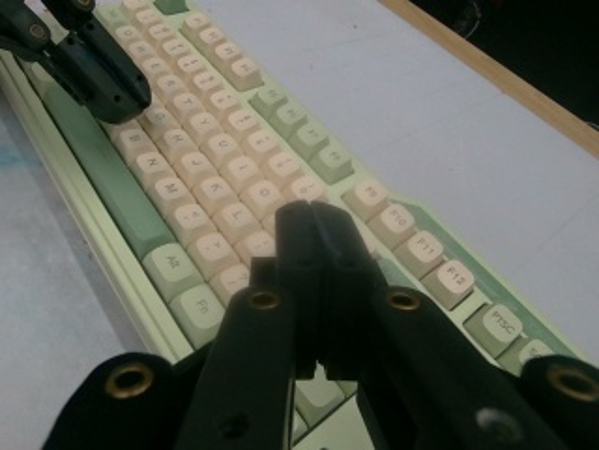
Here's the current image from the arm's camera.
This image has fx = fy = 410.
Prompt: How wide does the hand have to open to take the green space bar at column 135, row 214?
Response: 1.6 centimetres

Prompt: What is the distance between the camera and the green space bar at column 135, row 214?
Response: 18.0 centimetres

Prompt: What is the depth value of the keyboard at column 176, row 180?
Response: 19.5 centimetres

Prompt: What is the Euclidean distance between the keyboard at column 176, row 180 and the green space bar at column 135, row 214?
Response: 2.7 centimetres

